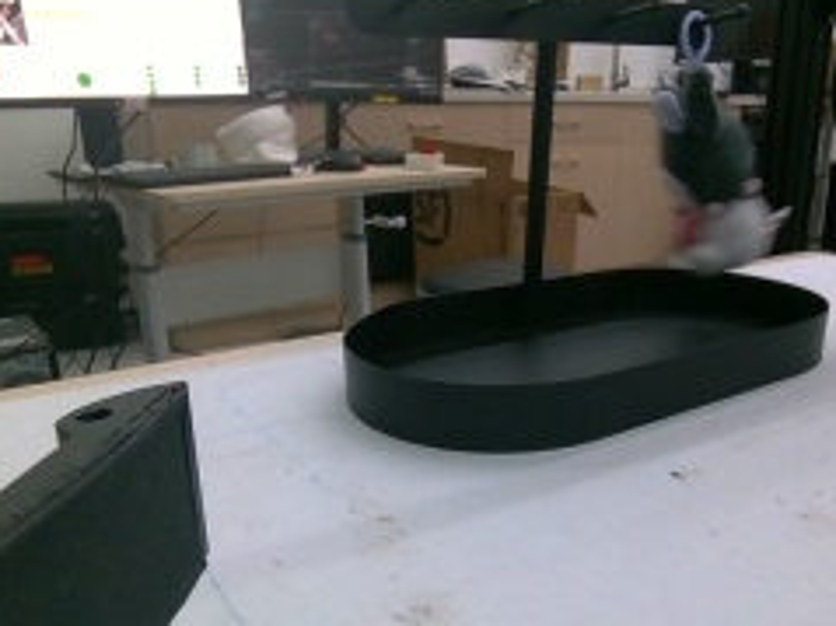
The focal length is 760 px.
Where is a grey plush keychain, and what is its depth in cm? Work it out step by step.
Location: (725, 218)
Edge pixels: (708, 25), (730, 268)
Span in the image = √((730 − 708)² + (268 − 25)²) = 244 px
Actual span ≈ 14.9 cm
Distance = focal length × actual span ÷ span in the image = 760 × 14.9 ÷ 244 = 46.4 cm
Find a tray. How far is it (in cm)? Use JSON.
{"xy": [529, 365], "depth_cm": 42.4}
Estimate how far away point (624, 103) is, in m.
3.024
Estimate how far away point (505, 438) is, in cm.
31.5
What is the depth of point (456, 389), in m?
0.309
